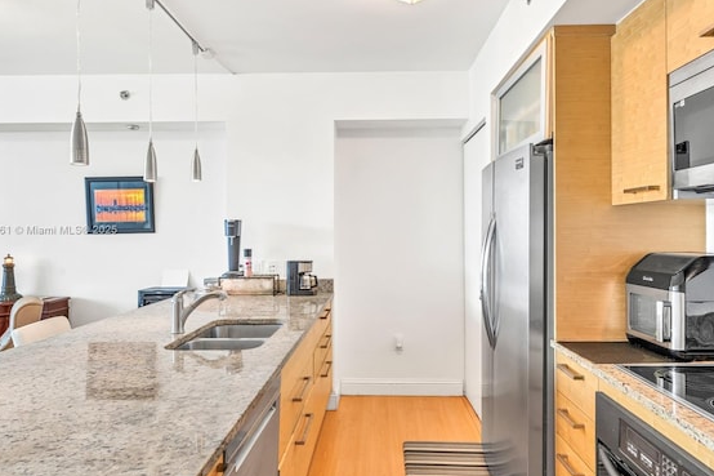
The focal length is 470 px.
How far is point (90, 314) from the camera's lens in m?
4.15

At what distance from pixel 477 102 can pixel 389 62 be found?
27.3 inches

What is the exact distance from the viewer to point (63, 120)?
3.69 metres

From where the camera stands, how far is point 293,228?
3.62 metres

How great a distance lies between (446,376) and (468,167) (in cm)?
173

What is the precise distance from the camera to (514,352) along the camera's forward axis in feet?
6.88

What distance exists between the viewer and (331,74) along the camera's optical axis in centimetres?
361

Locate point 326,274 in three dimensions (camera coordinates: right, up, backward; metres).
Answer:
(-0.23, -0.27, -3.62)

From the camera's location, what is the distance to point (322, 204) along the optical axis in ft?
11.8

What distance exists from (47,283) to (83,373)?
3265mm

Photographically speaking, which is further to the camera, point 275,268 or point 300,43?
point 275,268

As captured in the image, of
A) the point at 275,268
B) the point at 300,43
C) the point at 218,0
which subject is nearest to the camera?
the point at 218,0

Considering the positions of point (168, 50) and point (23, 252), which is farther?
point (23, 252)

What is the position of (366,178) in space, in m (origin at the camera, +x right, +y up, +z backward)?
(0.08, 0.50, -3.97)

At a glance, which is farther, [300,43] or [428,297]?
[428,297]

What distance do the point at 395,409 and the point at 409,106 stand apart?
7.58ft

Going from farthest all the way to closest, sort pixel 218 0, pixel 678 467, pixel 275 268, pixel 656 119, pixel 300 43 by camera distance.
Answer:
pixel 275 268 > pixel 300 43 > pixel 218 0 > pixel 656 119 > pixel 678 467

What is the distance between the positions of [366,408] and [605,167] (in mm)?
2523

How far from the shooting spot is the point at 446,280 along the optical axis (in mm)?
3943

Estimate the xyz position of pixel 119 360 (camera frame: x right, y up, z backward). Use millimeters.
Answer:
(-802, -413, -1616)

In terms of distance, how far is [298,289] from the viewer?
3355mm

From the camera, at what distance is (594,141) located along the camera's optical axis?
6.34 feet

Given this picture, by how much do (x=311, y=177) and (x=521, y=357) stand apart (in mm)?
2146
